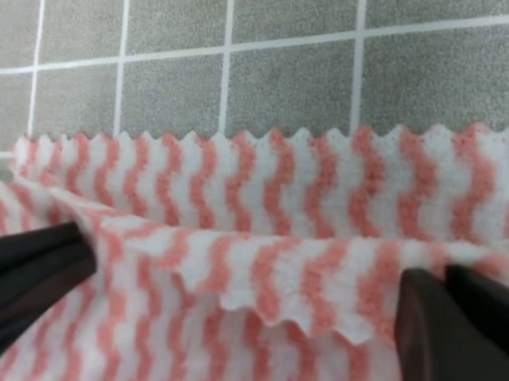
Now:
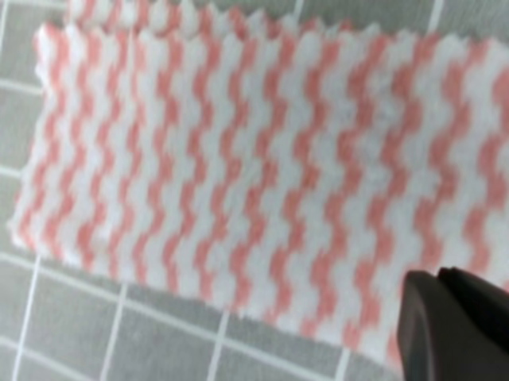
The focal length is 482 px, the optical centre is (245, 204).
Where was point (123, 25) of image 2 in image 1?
[62, 163]
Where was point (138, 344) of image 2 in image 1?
out of view
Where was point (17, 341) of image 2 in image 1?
out of view
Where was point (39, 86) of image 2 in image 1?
out of view
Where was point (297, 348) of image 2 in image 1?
out of view
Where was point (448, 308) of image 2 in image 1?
on the gripper
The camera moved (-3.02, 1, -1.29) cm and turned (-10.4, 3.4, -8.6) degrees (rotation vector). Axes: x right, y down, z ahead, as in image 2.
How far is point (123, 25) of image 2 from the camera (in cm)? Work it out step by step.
Match in image 1: (62, 163)
Lens distortion: small
With the camera's turn undone = (62, 163) rotated by (10.4, -3.4, 8.6) degrees = (36, 39)
Shift in x = 36 - 123 = -87 px
Pixels from centre = 36 - 245 = -209 px
Depth = (focal length × move right - pixels from centre × move ahead) / shift = (482 × (-3.02) - (-209) × (-1.29)) / (-87) = (-1455.64 - 269.61) / (-87) = -1725.25 / (-87) = 19.8 cm
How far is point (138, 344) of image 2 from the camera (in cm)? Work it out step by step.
Match in image 1: out of view, so can't triangulate
Depth ≈ 20.2 cm
